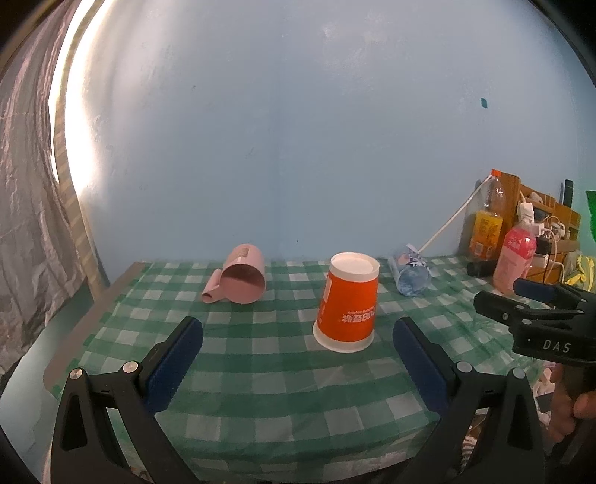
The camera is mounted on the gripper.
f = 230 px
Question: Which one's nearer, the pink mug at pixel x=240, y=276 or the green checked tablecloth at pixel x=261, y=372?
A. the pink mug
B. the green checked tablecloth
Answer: B

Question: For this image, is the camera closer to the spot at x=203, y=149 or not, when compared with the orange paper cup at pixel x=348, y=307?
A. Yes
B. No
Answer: B

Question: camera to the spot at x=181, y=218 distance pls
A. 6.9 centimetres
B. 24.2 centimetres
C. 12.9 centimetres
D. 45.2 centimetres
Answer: D

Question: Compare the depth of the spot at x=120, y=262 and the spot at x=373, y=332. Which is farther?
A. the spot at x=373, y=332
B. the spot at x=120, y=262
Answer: B

